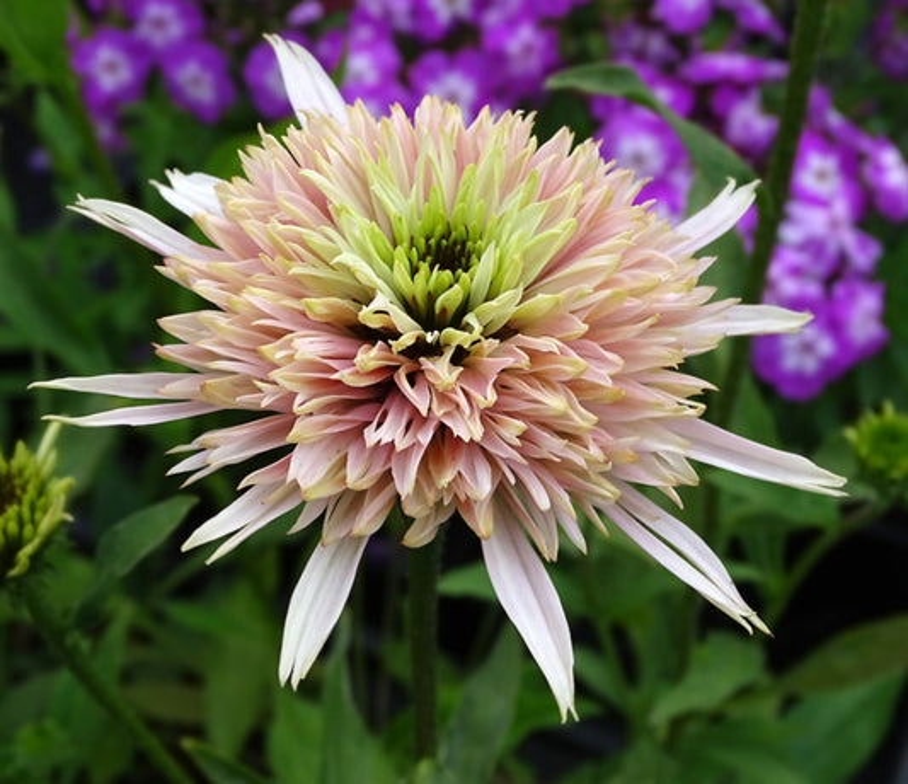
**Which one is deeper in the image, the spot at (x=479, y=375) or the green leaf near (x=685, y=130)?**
the green leaf near (x=685, y=130)

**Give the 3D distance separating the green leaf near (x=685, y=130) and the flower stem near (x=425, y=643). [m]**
0.092 m

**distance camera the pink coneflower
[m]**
0.194 m

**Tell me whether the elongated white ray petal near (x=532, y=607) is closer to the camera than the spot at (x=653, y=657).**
yep

